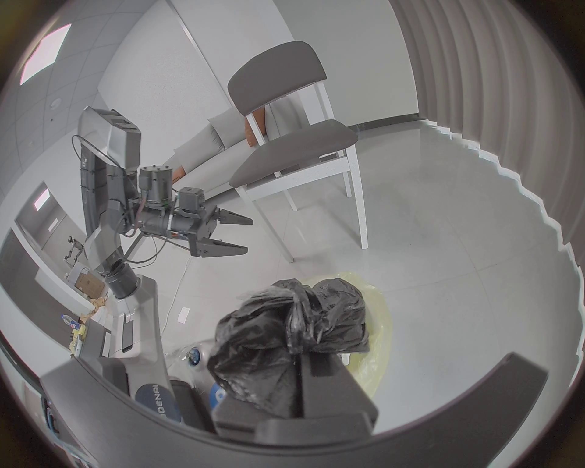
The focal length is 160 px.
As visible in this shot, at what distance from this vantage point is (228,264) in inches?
35.51

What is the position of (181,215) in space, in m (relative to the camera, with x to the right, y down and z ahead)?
(-0.183, -0.030, 0.230)

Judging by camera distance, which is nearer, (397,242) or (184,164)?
(397,242)

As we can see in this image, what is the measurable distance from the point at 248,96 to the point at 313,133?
0.383 metres

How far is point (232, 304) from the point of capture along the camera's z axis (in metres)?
0.686

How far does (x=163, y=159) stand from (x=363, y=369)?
3220mm

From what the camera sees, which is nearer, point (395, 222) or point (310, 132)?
point (310, 132)

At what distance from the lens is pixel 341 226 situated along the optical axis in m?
0.752

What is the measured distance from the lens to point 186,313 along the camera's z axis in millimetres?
756

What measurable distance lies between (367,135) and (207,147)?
6.028 ft

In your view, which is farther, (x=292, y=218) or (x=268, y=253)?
(x=292, y=218)

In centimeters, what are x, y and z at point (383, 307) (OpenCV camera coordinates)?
(16.4, 13.3, 24.6)

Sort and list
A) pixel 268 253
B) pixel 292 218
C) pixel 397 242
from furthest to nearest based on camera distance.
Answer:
pixel 292 218 → pixel 268 253 → pixel 397 242

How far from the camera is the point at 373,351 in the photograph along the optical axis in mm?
200

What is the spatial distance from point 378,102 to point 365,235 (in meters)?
1.769

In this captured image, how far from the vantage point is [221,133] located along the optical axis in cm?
150.7

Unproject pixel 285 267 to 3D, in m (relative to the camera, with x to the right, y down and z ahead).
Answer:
(-0.031, 0.152, 0.724)

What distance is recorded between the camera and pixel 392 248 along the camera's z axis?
0.563 metres

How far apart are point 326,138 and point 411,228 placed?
52.7 cm

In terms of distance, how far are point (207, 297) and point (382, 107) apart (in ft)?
7.770

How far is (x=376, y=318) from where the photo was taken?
0.232 meters

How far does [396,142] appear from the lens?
112.8 centimetres

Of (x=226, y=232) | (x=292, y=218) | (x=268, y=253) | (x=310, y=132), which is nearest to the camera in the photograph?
(x=310, y=132)
